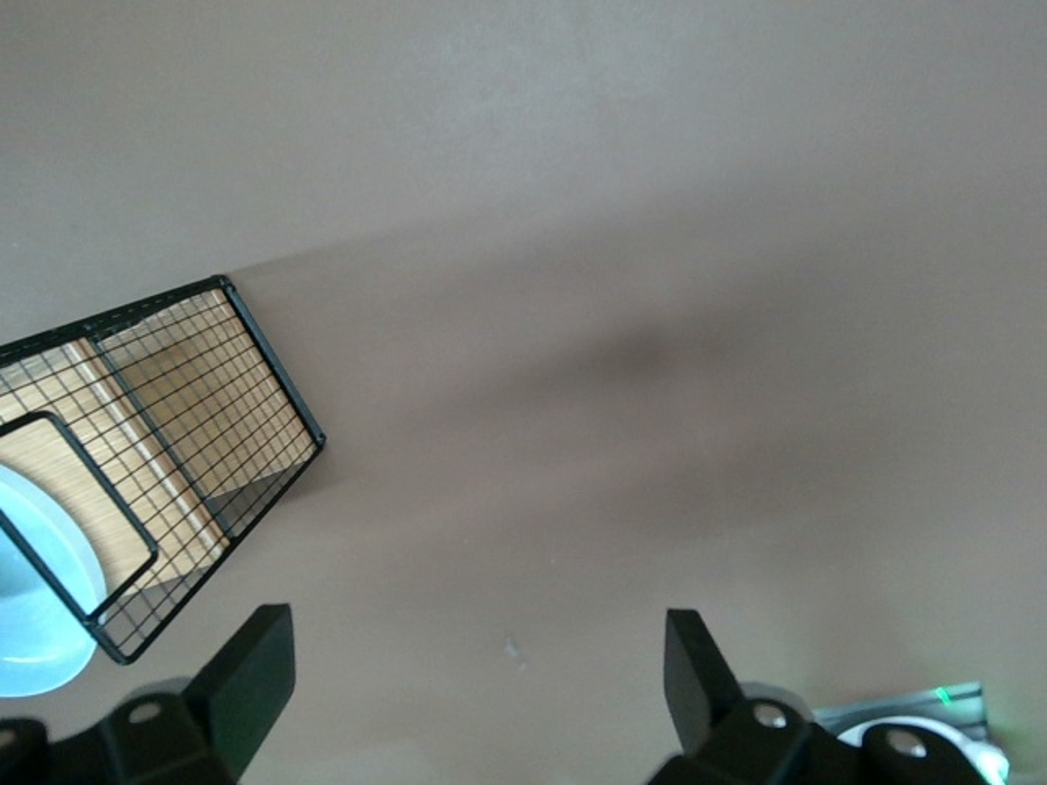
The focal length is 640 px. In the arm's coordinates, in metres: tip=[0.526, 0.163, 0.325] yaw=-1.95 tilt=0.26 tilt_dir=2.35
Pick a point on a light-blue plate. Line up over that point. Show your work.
Light-blue plate: at (44, 646)
Where the gripper would land: (554, 322)
Gap right in the image ≈ -0.322 m
Gap up in the image ≈ -0.180 m
Image right, in the arm's axes = (cos(yaw), sin(yaw)) = (cos(-1.95), sin(-1.95)) = (-0.370, -0.929)
Image up, in the arm's axes = (-sin(yaw), cos(yaw)) = (0.929, -0.370)
Move = gap right × image right + gap up × image up = -0.322 × (-0.370, -0.929) + (-0.180) × (0.929, -0.370) = (-0.048, 0.366) m
Target = tip + move = (0.526, 0.163) + (-0.048, 0.366) = (0.478, 0.529) m
Distance to move = √((-0.048)² + 0.366²) = 0.369 m
Lined up before the move (within 0.02 m)? 0.369 ≥ 0.02, so no
